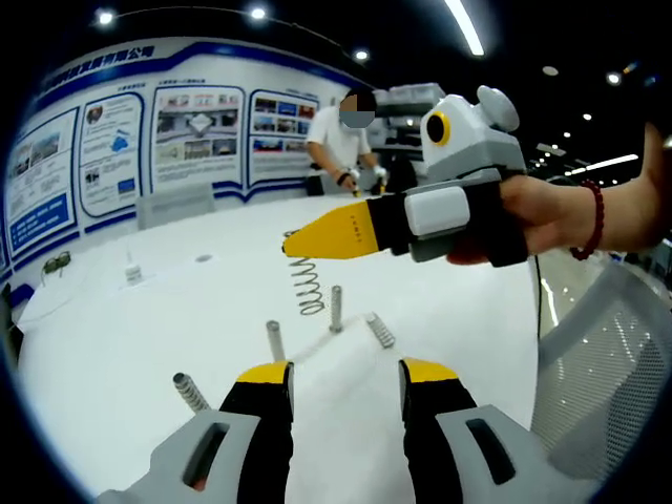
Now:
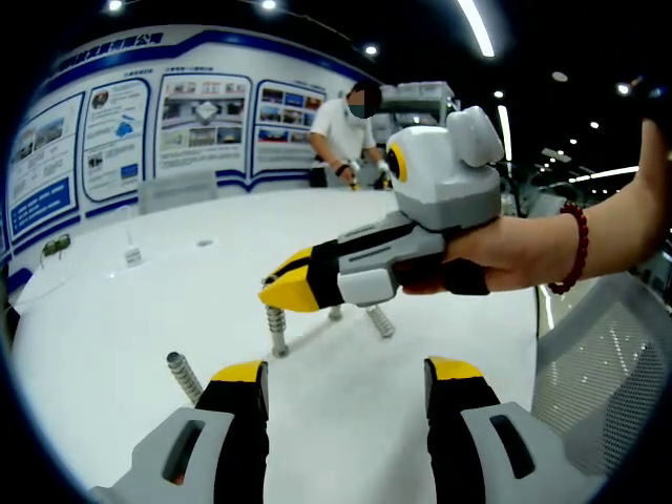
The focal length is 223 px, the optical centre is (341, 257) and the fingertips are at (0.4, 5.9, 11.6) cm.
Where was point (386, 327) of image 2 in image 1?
[386, 338]
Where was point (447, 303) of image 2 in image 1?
[449, 307]
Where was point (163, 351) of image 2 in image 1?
[168, 372]
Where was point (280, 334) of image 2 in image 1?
[280, 349]
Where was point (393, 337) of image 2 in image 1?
[393, 347]
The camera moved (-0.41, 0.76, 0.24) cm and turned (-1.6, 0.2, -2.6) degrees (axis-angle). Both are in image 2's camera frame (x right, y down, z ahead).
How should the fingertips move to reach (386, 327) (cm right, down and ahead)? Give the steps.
Match in image 1: (386, 338)
Lens distortion: small
Without the rotation = (386, 338) rotated by (1.6, -0.2, 2.6) degrees = (381, 333)
Disparity in y = 333 - 327 = 6 px, too small to triangulate
Depth by eye ≈ 23.4 cm
Right of the camera ≈ 4.9 cm
Down from the camera ≈ 7.8 cm
From the fingertips = (right, down, depth) - fingertips = (4.9, 7.8, 23.4) - (0.4, 5.9, 11.6) = (4.5, 1.9, 11.8) cm
If I closed now, would that point be between the fingertips? no
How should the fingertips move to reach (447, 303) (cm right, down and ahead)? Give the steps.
Match in image 1: (449, 307)
Lens distortion: small
Without the rotation = (449, 307) rotated by (1.6, -0.2, 2.6) degrees = (445, 305)
Disparity in x = 445 - 447 = -2 px, too small to triangulate
Depth by eye ≈ 29.2 cm
Right of the camera ≈ 15.4 cm
Down from the camera ≈ 6.7 cm
From the fingertips = (right, down, depth) - fingertips = (15.4, 6.7, 29.2) - (0.4, 5.9, 11.6) = (15.0, 0.8, 17.6) cm
If I closed now, would that point be between the fingertips? no
